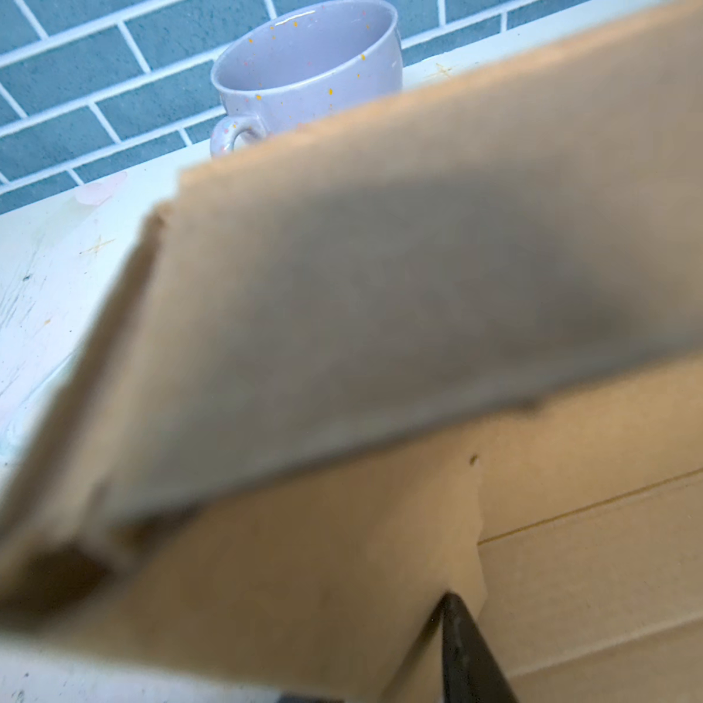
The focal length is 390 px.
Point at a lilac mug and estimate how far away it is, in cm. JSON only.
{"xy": [348, 35], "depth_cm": 28.0}
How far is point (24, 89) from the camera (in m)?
0.360
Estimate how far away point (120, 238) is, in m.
0.326
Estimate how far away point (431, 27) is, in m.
0.392
